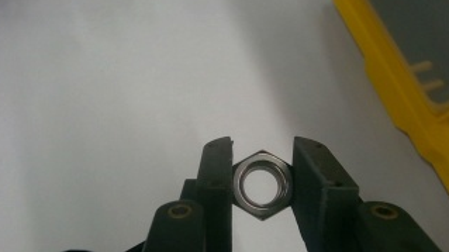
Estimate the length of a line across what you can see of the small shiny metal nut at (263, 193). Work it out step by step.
Physical size ≈ 2.0 cm
Opposite edges: (263, 151), (263, 218)
Size in the image = 218 − 151 = 67 px
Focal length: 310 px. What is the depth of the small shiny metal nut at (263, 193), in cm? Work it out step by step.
Depth = focal length × physical size ÷ size in the image = 310 × 2.0 ÷ 67 = 9.3 cm
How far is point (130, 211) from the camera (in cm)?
19.3
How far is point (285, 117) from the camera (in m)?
0.22
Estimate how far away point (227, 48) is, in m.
0.24
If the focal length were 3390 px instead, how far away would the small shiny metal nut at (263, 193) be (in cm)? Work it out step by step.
Depth = focal length × physical size ÷ size in the image = 3390 × 2.0 ÷ 67 = 101.2 cm
